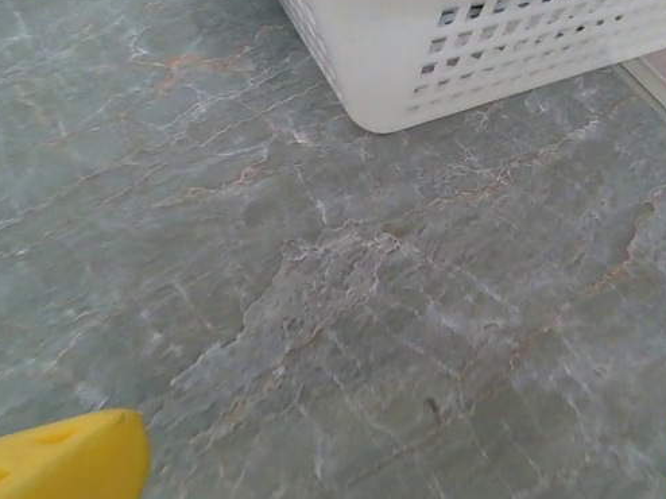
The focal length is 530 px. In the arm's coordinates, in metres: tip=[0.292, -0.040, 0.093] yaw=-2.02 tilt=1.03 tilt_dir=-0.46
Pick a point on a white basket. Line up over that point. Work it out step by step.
White basket: pixel (421, 34)
Spot straight below the gripper: (402, 494)
Gap right in the image: about 0.004 m
Gap up in the image: about 0.130 m
Image right, in the arm's axes = (cos(yaw), sin(yaw)) = (cos(-2.02), sin(-2.02)) = (-0.434, -0.901)
Image up, in the arm's axes = (-sin(yaw), cos(yaw)) = (0.901, -0.434)
Move = gap right * image right + gap up * image up = 0.004 * (-0.434, -0.901) + 0.130 * (0.901, -0.434) = (0.115, -0.060) m
Goal = tip + move = (0.292, -0.040) + (0.115, -0.060) = (0.407, -0.100) m
Distance to move = sqrt(0.115^2 + (-0.060)^2) = 0.130 m
Lined up before moving (within 0.02 m)? 0.130 >= 0.02, so no
